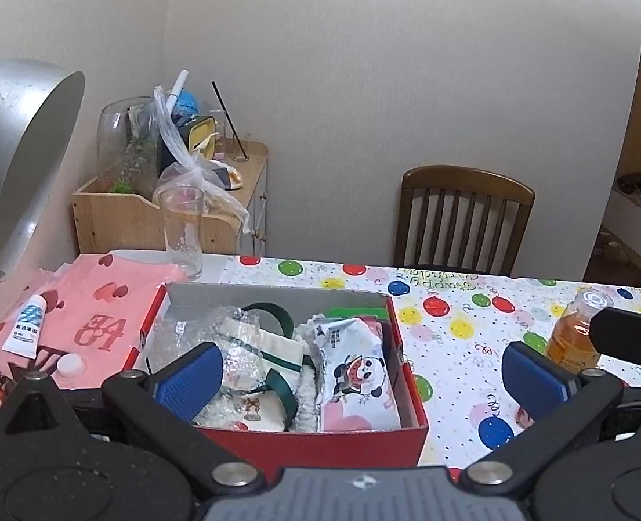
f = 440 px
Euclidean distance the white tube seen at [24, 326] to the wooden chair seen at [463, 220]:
127.4 centimeters
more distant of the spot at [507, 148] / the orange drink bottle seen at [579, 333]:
The spot at [507, 148]
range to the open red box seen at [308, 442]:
32.8 centimeters
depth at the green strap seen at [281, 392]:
38.3 centimeters
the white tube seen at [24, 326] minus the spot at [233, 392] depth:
9.6 centimeters
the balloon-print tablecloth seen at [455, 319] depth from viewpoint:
64.4 centimeters
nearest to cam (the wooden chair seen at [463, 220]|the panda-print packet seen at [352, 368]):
The panda-print packet
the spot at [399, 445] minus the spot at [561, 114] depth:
-87.8 centimeters
